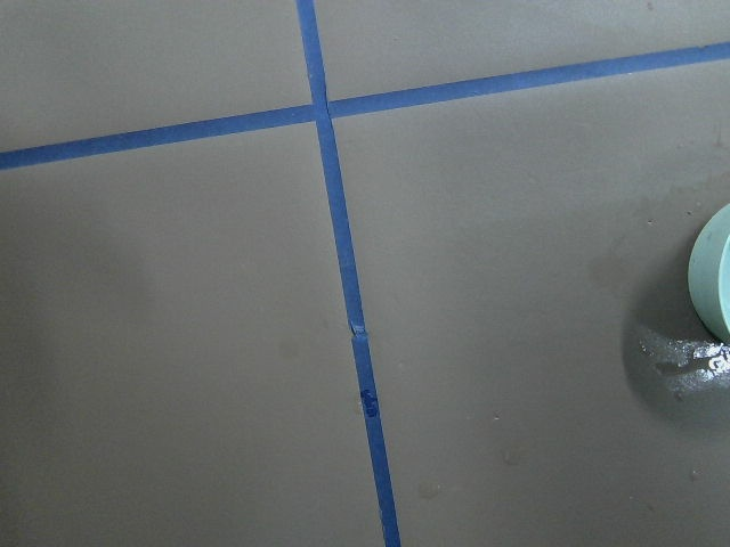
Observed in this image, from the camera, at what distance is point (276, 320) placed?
32.0 cm

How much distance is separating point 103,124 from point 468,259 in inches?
8.98

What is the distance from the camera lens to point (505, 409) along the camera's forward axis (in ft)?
1.09

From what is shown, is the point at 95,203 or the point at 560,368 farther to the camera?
the point at 560,368

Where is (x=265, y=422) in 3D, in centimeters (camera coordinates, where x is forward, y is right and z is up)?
(32.5, -6.1, -8.9)

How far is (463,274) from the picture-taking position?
32.3 cm

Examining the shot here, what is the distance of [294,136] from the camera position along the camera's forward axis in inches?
12.27

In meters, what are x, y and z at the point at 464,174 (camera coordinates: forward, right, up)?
(0.318, 0.060, 0.061)

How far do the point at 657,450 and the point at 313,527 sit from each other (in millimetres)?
224

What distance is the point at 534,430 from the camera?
0.33 m

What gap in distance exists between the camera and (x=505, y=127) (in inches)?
12.48

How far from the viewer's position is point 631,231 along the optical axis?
32.6 cm

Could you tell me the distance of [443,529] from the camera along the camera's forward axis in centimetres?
33.6

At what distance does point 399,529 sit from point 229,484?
0.361ft

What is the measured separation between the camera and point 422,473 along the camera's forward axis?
332mm

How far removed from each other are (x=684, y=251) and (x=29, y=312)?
39.9cm

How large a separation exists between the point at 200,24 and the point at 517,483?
337 millimetres

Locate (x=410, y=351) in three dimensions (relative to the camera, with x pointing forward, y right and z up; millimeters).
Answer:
(326, 27, -46)

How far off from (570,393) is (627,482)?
71 mm

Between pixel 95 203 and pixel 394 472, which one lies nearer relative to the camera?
pixel 95 203
